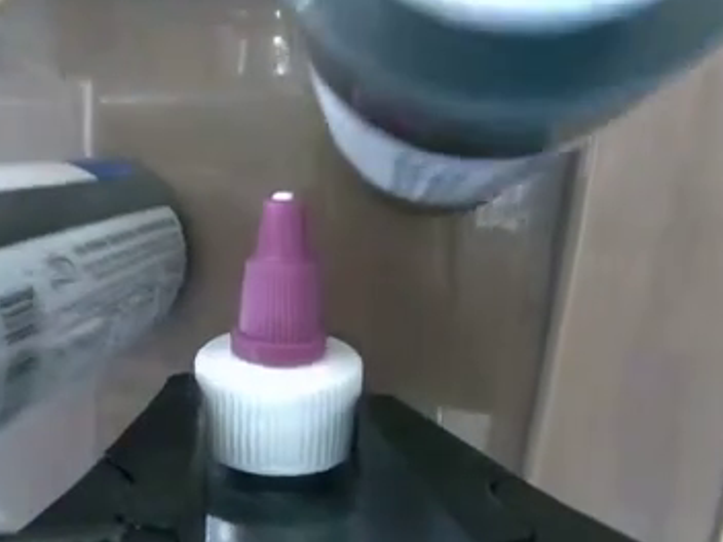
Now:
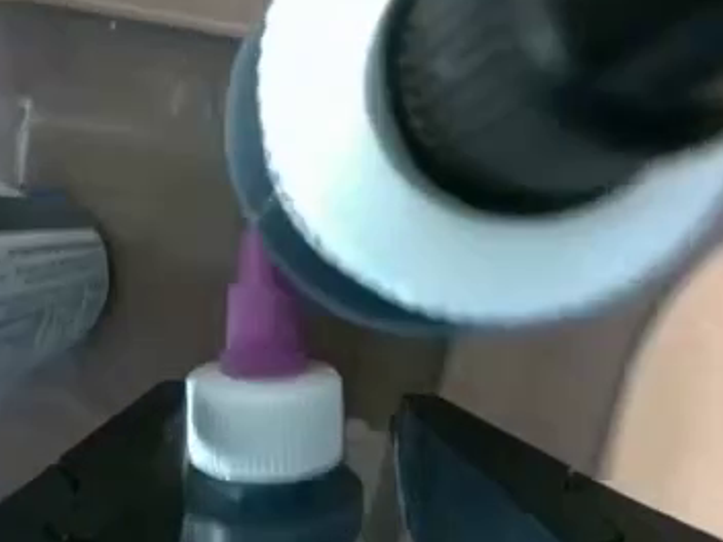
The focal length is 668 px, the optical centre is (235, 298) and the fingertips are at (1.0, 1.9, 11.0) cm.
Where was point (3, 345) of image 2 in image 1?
[73, 350]
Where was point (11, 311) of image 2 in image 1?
[81, 310]
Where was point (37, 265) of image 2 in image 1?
[106, 257]
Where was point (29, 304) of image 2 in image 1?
[101, 300]
